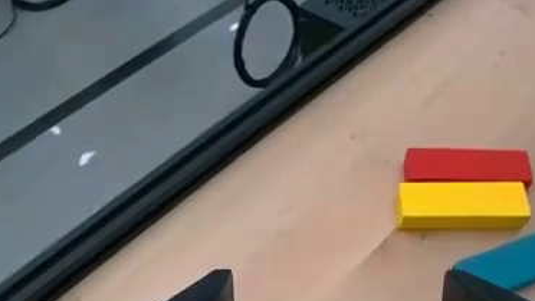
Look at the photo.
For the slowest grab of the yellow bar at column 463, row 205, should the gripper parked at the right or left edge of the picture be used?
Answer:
Left
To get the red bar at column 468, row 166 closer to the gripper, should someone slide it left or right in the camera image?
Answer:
Left
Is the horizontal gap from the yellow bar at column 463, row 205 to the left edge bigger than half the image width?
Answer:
Yes
